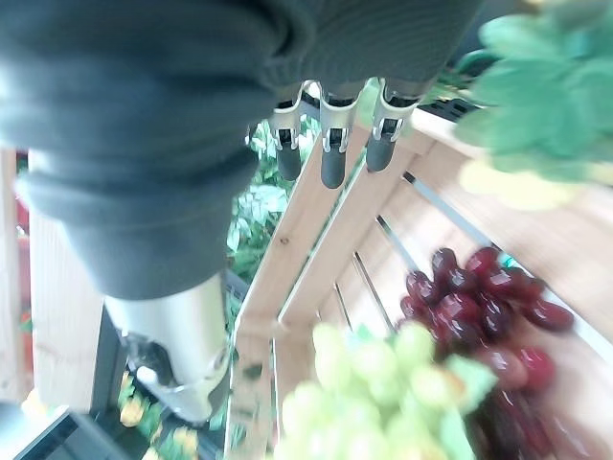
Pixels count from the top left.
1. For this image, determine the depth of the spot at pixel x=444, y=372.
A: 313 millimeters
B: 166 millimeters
B
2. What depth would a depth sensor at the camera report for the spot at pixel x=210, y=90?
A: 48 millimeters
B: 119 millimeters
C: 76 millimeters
A
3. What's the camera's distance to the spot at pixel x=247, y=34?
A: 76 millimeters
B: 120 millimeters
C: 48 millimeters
C
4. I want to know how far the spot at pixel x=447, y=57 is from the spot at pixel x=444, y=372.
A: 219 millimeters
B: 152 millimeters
B
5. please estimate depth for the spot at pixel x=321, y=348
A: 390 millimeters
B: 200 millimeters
B
